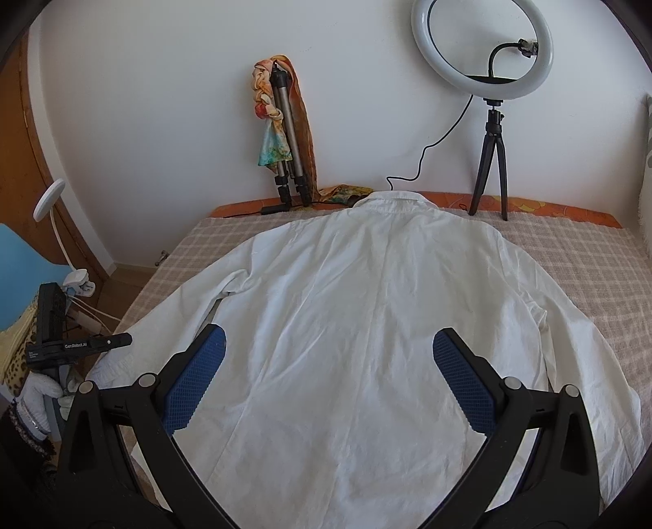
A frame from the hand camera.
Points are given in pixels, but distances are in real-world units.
[request] Let me check the distance from the point at (x=154, y=254) to the point at (x=517, y=350). A rough figure will do.
[reply] 129 cm
[request] The folded tripod at (x=293, y=134) or the point at (x=141, y=221), farther from camera?
[reply] the point at (x=141, y=221)
[request] The white long-sleeved shirt at (x=367, y=309) and the folded tripod at (x=293, y=134): distance? A rough figure will do.
[reply] 36 cm
[request] Which one's nearer, the white long-sleeved shirt at (x=367, y=309) or the point at (x=124, y=328)?
[reply] the white long-sleeved shirt at (x=367, y=309)
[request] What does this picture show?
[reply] It shows a white garment laid flat on a checked cloth, with gripper jaws in front of it and a ring light behind it.
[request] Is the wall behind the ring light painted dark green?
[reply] No, it's white.
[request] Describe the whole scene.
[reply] A white long-sleeved garment is spread out on a surface covered with a checked cloth, against a plain white wall. Behind it stand a ring light on a black tripod and a folded tripod with a colorful scarf draped on it. Two dark gripper jaws with blue pads reach in from the bottom, and a gloved hand holding a black device is at the left.
